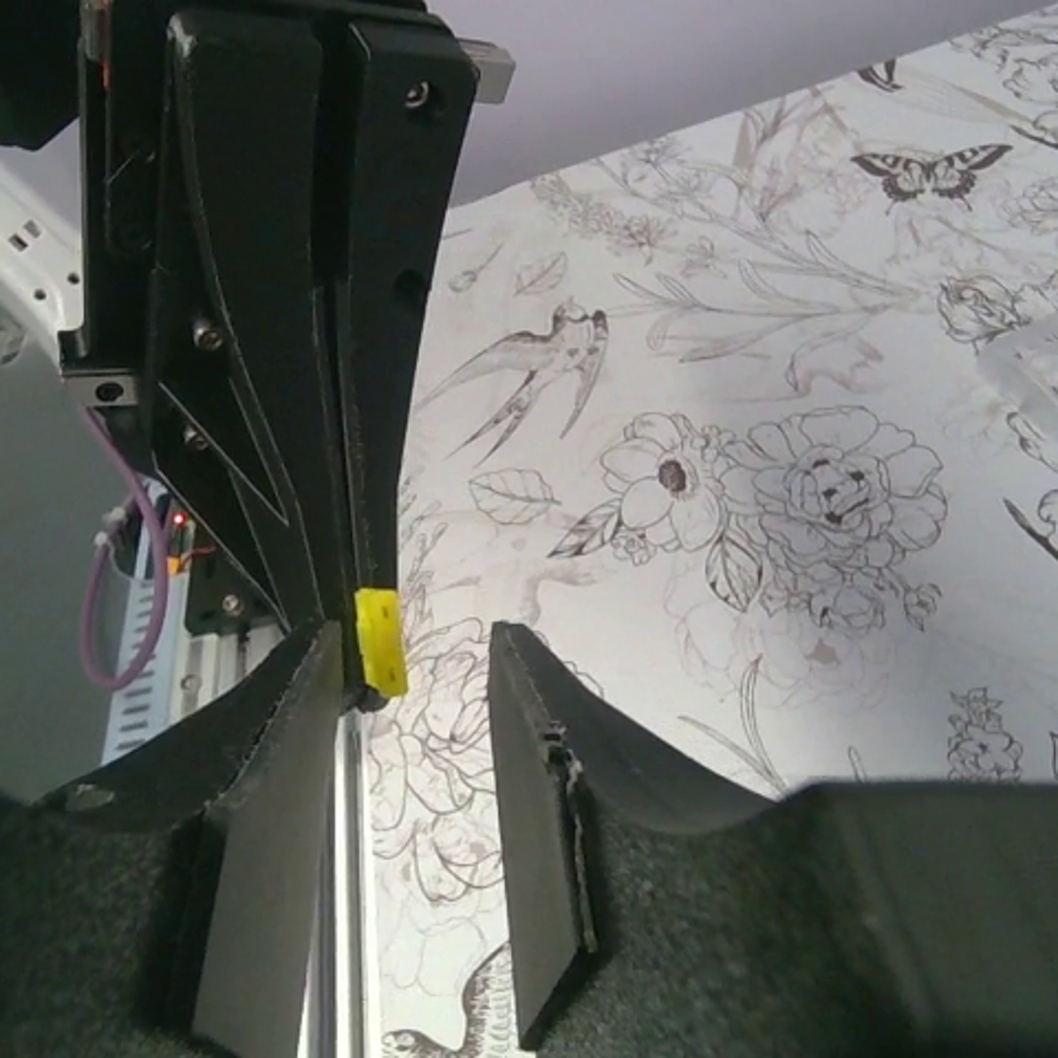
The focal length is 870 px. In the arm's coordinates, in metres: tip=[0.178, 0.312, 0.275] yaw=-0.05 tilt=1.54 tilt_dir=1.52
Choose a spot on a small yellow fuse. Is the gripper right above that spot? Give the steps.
Small yellow fuse: pixel (378, 605)
Spot straight below the gripper: (602, 966)
Offset right in the image ≈ -0.006 m
Offset up in the image ≈ 0.013 m
Image right, in the arm's axes = (cos(yaw), sin(yaw)) = (cos(-0.05), sin(-0.05)) = (0.999, -0.050)
Image up, in the arm's axes = (-sin(yaw), cos(yaw)) = (0.050, 0.999)
Move = offset right × image right + offset up × image up = -0.006 × (0.999, -0.050) + 0.013 × (0.050, 0.999) = (-0.005, 0.013) m
Goal = tip + move = (0.178, 0.312) + (-0.005, 0.013) = (0.173, 0.325) m
Distance to move = √((-0.005)² + 0.013²) = 0.014 m
Lined up (within 0.02 m)? 0.014 < 0.02, so yes
